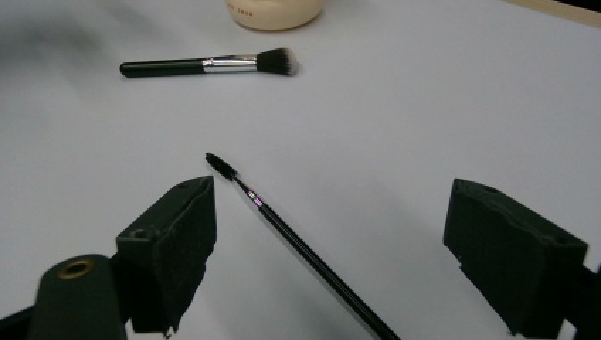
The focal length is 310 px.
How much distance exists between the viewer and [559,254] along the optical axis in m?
0.063

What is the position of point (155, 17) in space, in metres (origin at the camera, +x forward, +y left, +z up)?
(0.341, 0.161, 0.169)

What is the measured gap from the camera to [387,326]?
0.137 m

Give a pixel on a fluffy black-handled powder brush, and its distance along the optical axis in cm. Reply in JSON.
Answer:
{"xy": [206, 65], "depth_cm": 26.3}

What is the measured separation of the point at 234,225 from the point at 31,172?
0.152 m

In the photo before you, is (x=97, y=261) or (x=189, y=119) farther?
(x=189, y=119)

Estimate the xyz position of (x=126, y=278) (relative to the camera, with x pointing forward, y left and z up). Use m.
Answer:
(0.065, 0.037, -0.023)

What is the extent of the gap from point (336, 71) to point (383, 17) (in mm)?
107

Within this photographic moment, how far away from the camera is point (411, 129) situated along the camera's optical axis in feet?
0.699

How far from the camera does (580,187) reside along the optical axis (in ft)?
0.580

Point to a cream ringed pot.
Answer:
[274,12]

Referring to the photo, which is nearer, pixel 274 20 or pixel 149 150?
pixel 149 150

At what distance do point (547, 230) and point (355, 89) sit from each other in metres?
0.193

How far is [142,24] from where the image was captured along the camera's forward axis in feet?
1.086

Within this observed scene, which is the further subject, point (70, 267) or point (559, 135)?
point (559, 135)

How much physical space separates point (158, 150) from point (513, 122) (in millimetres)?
247

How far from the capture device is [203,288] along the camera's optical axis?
15.2 centimetres

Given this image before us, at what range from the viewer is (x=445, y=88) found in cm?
23.9

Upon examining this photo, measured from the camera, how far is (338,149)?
20.4 cm
